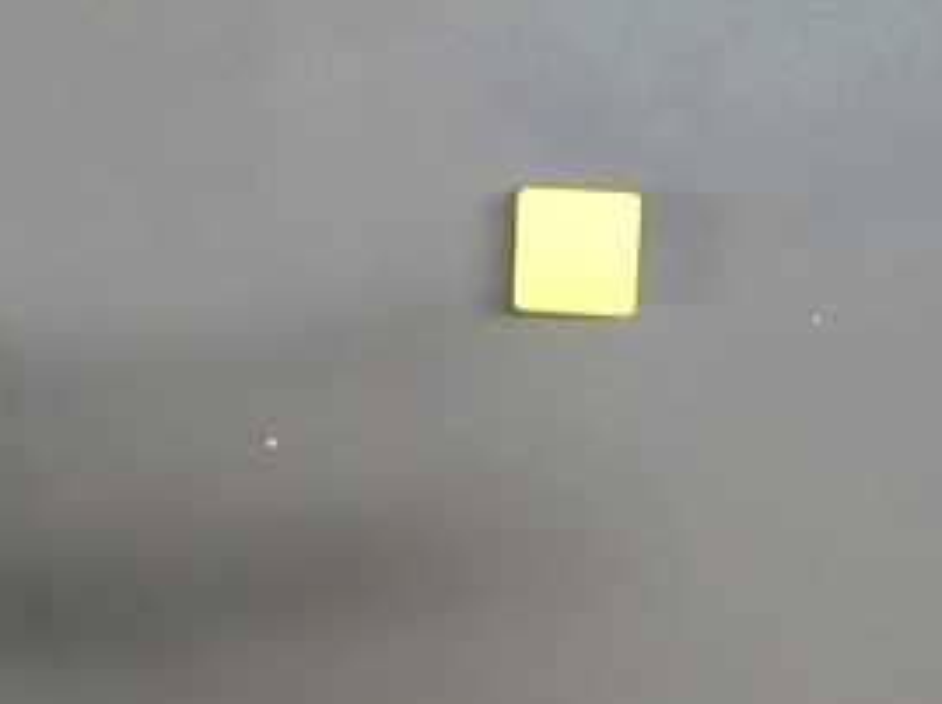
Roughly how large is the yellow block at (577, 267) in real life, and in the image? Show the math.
Real size ≈ 4.9 cm
Opposite edges: (577, 190), (577, 313)
Apparent size = 313 - 190 = 123 px
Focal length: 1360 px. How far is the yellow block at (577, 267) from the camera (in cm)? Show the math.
Depth = focal length × real size / apparent size = 1360 × 4.9 / 123 = 54.2 cm
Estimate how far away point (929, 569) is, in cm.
61.0
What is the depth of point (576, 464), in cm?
60.3
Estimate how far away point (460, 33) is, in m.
0.574
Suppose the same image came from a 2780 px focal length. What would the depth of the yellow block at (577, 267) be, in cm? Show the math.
Depth = focal length × real size / apparent size = 2780 × 4.9 / 123 = 110.7 cm
